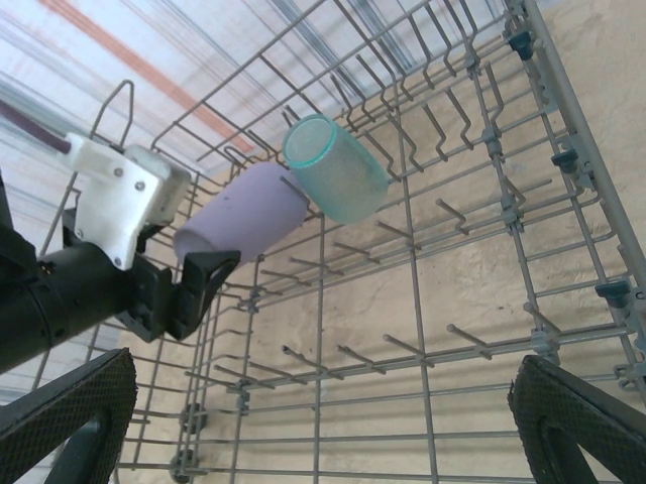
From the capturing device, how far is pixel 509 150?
38.1 centimetres

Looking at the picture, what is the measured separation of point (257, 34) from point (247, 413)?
0.501 metres

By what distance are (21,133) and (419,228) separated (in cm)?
78.6

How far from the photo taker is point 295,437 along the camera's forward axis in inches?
15.90

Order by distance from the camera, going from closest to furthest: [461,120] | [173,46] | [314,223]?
[461,120], [314,223], [173,46]

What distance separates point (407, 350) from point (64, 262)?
26.8 centimetres

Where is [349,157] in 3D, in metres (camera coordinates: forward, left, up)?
(0.348, -0.025, 0.072)

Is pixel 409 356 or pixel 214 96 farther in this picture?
pixel 214 96

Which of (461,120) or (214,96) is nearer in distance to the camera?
(461,120)

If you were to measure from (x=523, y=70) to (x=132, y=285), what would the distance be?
0.418 meters

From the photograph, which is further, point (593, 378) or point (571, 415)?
point (593, 378)

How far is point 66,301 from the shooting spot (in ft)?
0.778

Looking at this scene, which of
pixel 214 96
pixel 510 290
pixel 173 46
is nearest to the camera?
pixel 510 290

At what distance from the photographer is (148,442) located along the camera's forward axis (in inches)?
19.89

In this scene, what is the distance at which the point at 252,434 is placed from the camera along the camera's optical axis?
442 millimetres

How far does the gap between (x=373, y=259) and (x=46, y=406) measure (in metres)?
0.369

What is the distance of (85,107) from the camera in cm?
74.5

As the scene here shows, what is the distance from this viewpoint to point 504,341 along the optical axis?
0.296 metres

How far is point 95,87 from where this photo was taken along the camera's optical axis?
693mm

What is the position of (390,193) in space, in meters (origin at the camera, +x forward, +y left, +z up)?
(0.459, -0.080, 0.054)

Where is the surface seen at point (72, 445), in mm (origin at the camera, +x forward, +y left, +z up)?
(83, 52, -43)

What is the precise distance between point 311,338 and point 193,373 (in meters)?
0.184

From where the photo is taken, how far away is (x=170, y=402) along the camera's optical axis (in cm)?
57.2
